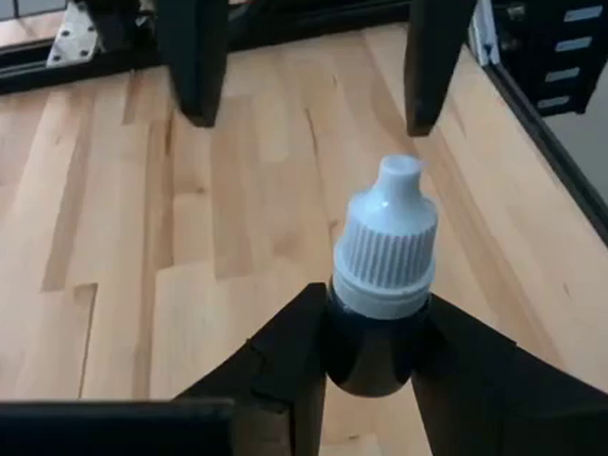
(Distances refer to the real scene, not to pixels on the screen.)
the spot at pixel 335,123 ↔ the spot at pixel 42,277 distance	27.3 cm
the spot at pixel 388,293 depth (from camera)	7.5 cm
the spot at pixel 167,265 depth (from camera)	35.5 cm
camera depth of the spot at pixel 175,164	42.5 cm
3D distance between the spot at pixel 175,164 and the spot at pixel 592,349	35.1 cm
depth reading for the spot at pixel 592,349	27.4 cm
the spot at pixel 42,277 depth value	36.3 cm
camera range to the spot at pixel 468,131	40.4 cm
